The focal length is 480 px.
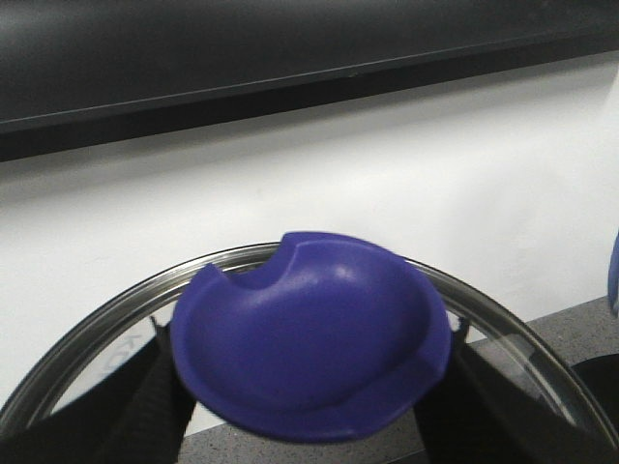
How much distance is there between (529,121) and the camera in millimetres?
443

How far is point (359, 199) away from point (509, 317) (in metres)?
0.247

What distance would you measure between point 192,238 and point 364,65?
0.188m

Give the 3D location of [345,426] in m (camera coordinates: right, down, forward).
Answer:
(0.006, 0.036, 0.081)

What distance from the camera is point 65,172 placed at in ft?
1.094

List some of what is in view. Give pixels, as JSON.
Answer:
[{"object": "glass lid", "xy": [88, 315]}]

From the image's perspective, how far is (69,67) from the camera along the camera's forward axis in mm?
265

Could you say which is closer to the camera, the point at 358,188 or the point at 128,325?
the point at 128,325

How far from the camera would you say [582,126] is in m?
0.463

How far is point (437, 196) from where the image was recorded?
17.41 inches

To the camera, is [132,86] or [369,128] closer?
[132,86]

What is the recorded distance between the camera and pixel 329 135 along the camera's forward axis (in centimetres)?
38.7

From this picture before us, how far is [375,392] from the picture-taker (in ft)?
0.292

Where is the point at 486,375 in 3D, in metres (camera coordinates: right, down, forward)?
(0.034, 0.031, 0.092)

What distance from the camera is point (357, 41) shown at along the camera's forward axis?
0.308 meters

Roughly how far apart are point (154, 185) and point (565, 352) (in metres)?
0.439

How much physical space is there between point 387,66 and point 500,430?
0.855 feet

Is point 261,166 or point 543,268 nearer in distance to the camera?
point 261,166
